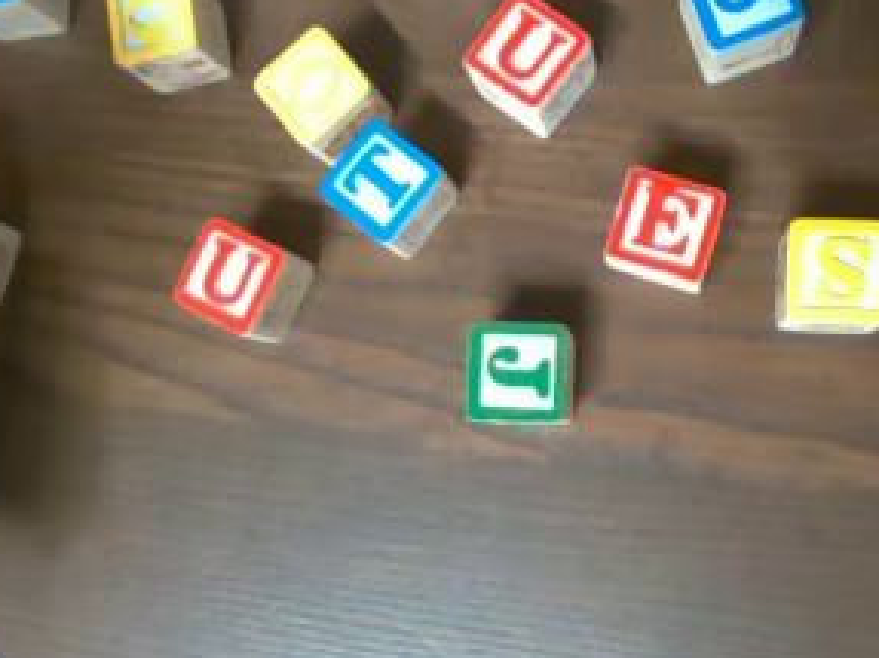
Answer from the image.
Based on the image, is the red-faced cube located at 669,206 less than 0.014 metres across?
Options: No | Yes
No
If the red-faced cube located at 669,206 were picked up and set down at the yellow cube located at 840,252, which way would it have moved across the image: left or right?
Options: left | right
right
